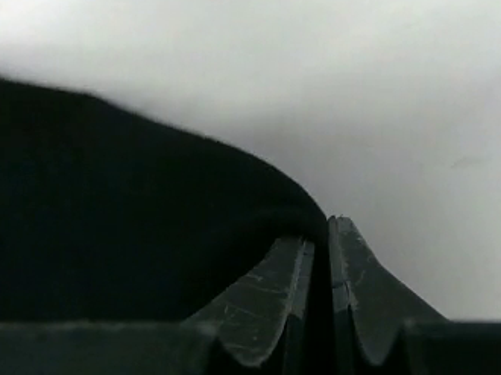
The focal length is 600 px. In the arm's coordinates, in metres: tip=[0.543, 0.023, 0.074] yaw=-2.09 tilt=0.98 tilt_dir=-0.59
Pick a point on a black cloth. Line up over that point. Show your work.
Black cloth: pixel (69, 193)
Going straight down, the gripper lands at: (293, 217)
Offset right in the image ≈ -0.072 m
Offset up in the image ≈ 0.007 m
Image right, in the arm's axes = (cos(yaw), sin(yaw)) = (cos(-2.09), sin(-2.09)) = (-0.496, -0.868)
Image up, in the arm's axes = (-sin(yaw), cos(yaw)) = (0.868, -0.496)
Move = offset right * image right + offset up * image up = -0.072 * (-0.496, -0.868) + 0.007 * (0.868, -0.496) = (0.042, 0.059) m
Target = tip + move = (0.543, 0.023) + (0.042, 0.059) = (0.585, 0.082) m
Distance to move = sqrt(0.042^2 + 0.059^2) = 0.072 m
Lined up before moving (within 0.02 m)? 0.072 >= 0.02, so no
